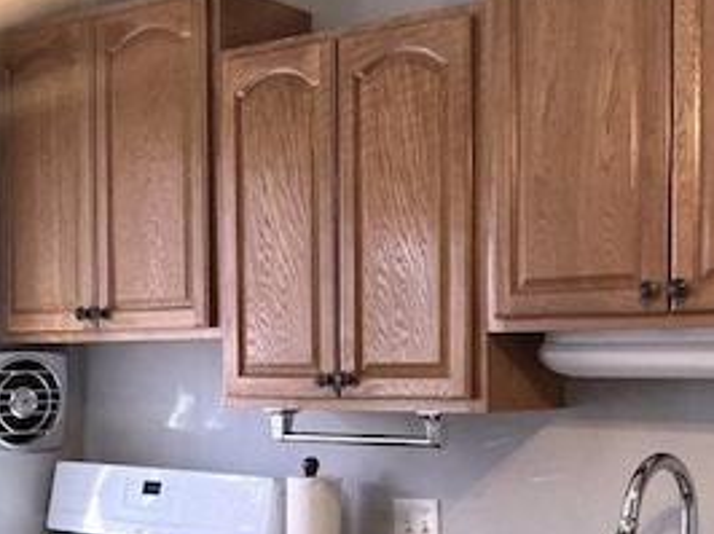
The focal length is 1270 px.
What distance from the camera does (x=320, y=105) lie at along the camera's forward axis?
8.77 feet

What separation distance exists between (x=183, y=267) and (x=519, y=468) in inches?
34.4

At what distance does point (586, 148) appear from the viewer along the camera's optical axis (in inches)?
88.2

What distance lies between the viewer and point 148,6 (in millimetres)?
3003

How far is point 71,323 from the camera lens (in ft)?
10.2

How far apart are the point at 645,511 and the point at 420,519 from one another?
571 millimetres

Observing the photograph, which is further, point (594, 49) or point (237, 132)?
point (237, 132)

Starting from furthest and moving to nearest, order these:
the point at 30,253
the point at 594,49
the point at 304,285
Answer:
1. the point at 30,253
2. the point at 304,285
3. the point at 594,49

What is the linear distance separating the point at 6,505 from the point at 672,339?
6.15 feet

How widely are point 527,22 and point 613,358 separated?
63 cm

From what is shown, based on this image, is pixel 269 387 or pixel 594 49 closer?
pixel 594 49

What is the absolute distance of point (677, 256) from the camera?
211cm

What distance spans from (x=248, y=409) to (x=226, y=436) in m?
0.30

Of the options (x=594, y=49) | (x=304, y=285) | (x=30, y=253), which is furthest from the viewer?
(x=30, y=253)

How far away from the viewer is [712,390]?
2392 mm

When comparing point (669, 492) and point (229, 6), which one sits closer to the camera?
point (669, 492)

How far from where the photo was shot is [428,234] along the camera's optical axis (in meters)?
2.49

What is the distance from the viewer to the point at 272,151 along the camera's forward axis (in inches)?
108

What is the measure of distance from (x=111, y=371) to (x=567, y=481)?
4.68ft

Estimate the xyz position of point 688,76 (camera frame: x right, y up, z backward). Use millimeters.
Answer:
(554, 318, -2128)

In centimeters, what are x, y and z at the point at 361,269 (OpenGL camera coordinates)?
(1, -1, -259)

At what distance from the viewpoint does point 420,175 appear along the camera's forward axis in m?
2.51

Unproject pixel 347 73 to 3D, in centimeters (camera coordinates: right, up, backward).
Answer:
(-2, 39, -264)
